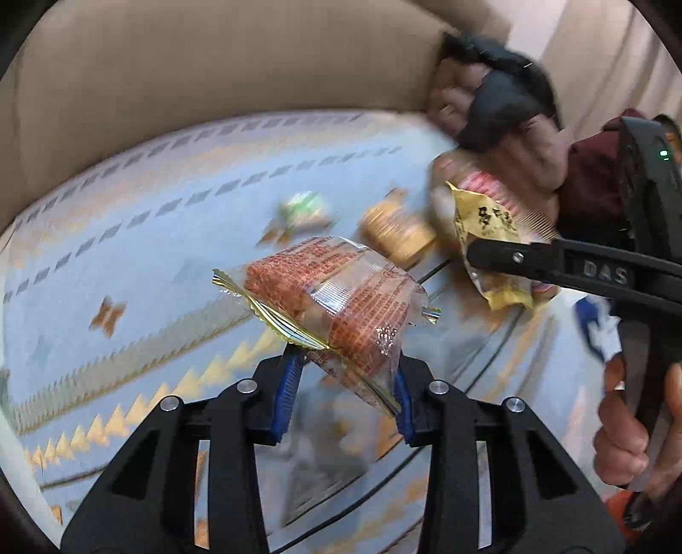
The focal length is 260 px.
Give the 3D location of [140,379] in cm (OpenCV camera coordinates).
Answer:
(-16.4, 8.6, 15.6)

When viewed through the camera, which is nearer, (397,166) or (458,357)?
(458,357)

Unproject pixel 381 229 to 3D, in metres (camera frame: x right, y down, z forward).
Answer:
(0.044, -0.047, 0.273)

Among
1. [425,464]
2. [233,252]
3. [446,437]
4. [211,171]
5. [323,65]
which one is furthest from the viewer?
[323,65]

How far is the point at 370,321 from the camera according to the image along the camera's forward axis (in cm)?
9.2

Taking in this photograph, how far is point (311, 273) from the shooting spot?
0.103m

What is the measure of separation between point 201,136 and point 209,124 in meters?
0.035

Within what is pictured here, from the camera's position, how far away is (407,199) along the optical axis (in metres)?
0.370

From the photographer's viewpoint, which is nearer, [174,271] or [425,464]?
[425,464]

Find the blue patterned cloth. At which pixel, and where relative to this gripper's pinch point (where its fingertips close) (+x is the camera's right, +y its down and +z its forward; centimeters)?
(128,256), offset (-22.1, -5.4, 7.7)

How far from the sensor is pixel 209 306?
21.2 centimetres

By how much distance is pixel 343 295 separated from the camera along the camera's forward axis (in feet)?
0.319

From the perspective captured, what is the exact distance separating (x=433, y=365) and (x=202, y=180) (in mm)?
346

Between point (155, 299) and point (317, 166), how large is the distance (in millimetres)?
277

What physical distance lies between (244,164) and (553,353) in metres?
0.533

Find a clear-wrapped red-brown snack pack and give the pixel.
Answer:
(337, 298)

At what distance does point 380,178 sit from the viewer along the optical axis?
15.05 inches

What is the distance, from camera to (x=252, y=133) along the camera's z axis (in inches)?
14.05

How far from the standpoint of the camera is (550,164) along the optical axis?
408 millimetres
